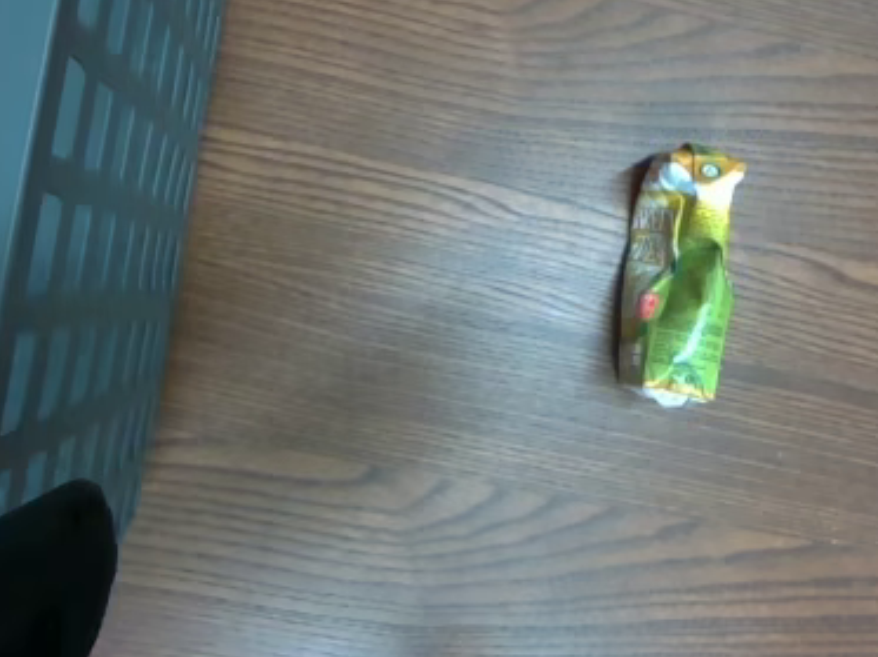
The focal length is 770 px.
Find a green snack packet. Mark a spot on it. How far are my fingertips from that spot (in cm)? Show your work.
Where the fingertips would meet: at (496, 525), depth ≈ 9.5 cm
Green snack packet: at (674, 297), depth ≈ 38.8 cm
Forward = object depth - fingertip depth = 38.8 - 9.5 = 29.3 cm
Right of the fingertips ≈ 8.7 cm
Down from the fingertips ≈ -1.2 cm
Total distance = sqrt(forward^2 + right^2 + down^2) = sqrt(29.3^2 + 8.7^2 + (-1.2)^2) = 30.6 cm
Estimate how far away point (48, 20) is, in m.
0.17
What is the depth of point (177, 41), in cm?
30.6
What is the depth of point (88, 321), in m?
0.24
